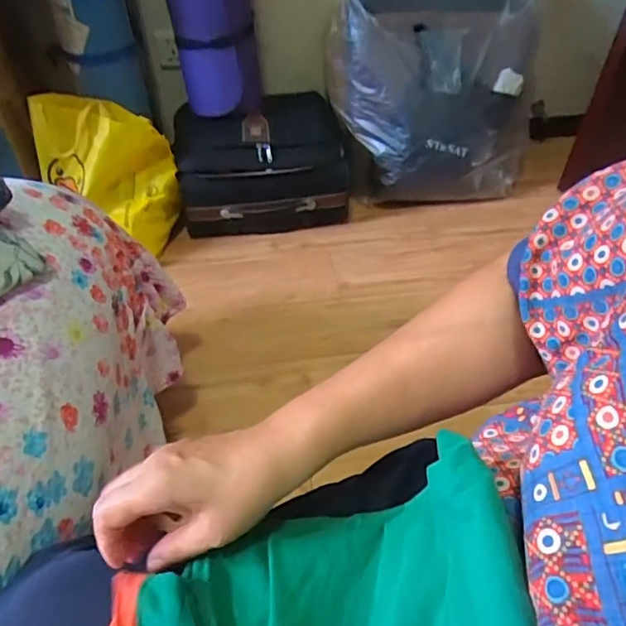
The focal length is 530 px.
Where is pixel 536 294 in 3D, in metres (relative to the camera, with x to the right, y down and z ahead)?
(0.144, -0.012, 0.340)

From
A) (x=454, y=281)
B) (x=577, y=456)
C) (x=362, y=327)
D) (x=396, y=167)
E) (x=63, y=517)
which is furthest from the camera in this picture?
(x=396, y=167)

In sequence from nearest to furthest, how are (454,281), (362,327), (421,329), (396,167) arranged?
(421,329) < (362,327) < (454,281) < (396,167)

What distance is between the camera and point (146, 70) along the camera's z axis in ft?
4.715

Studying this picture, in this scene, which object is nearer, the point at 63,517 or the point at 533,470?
the point at 533,470

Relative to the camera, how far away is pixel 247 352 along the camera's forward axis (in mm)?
1124

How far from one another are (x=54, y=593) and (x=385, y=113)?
4.428 ft

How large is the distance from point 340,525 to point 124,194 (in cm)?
119.1

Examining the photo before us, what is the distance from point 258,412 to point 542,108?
53.86 inches

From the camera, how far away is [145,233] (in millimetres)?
1321

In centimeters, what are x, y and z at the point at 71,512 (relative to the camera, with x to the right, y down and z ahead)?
(-23.7, 19.6, 51.7)

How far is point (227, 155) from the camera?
1.329 metres

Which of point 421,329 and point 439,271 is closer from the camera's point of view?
point 421,329

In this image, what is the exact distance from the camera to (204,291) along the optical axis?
1254 millimetres

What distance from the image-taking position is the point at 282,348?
1137 millimetres

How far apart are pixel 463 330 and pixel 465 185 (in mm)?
1213

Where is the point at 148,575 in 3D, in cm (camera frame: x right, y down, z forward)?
(-10.4, 16.7, 33.4)

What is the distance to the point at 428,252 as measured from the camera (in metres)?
1.360

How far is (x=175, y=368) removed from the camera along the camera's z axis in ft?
2.977

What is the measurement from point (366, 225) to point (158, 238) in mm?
558

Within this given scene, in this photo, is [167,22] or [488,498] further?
[167,22]

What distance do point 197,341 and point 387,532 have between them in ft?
2.800

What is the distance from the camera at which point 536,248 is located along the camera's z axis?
341 millimetres
